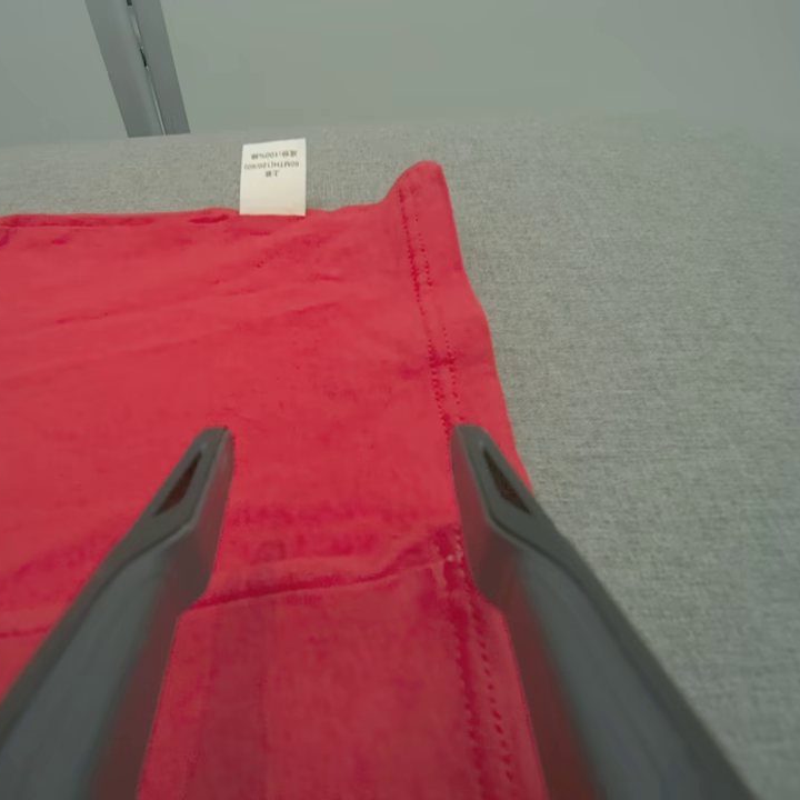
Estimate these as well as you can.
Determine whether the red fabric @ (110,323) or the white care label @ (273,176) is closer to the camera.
the red fabric

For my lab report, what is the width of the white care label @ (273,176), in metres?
0.026 metres

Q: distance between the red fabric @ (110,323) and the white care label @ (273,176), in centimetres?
9.0 centimetres

